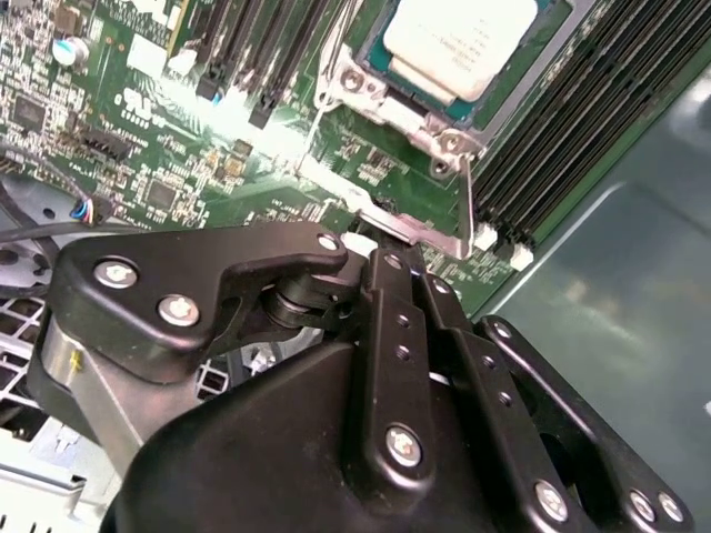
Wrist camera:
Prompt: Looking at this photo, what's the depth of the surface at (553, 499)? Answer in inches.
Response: Approximately 2.6 in.

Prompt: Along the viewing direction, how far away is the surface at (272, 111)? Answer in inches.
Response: Approximately 7.0 in.

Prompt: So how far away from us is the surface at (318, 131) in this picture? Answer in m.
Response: Approximately 0.183 m.

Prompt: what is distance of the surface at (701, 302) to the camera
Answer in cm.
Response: Approximately 13.2 cm.

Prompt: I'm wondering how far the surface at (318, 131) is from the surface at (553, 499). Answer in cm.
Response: Approximately 15.5 cm.

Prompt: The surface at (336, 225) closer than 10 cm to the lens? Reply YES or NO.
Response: NO.

